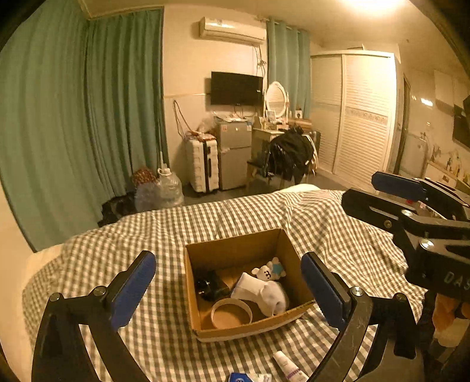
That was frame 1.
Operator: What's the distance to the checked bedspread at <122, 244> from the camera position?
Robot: 36.9 centimeters
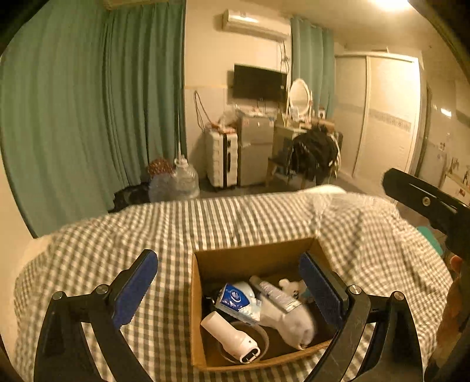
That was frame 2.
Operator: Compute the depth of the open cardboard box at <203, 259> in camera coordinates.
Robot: 28.7 centimeters
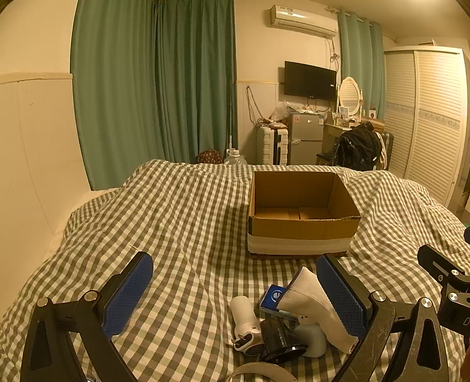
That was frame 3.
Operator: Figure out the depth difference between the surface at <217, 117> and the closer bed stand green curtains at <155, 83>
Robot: 40.8 centimeters
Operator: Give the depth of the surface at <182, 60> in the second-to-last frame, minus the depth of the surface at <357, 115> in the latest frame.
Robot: -66.7 centimeters
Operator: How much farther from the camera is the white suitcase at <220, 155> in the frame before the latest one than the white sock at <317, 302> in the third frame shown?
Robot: 158.7 centimeters
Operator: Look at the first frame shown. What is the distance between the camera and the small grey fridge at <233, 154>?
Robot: 203.6 centimeters
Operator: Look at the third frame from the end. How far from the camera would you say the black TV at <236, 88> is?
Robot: 204.9 centimeters
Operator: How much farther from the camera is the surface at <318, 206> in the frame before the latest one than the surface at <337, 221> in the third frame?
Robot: 17.1 centimeters
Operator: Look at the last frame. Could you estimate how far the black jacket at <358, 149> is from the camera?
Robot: 131.4 centimeters
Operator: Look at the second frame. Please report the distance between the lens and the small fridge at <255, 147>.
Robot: 188.3 centimeters
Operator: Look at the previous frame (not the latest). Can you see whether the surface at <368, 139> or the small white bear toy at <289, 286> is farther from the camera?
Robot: the surface at <368, 139>
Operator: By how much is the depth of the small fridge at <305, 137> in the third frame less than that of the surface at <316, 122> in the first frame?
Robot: 60.9 centimeters
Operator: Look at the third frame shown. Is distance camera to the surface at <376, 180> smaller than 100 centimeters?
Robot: yes
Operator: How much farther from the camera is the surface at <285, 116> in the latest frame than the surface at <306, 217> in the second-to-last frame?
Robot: 157.7 centimeters
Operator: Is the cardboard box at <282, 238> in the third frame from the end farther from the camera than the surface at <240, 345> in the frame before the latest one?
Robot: yes
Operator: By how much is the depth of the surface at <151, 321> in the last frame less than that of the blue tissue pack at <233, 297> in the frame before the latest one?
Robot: 7.5 centimeters
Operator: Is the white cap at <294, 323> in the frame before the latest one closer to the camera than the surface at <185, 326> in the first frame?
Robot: yes
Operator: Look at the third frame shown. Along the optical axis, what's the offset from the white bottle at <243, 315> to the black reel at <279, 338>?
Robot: -7.4 centimeters
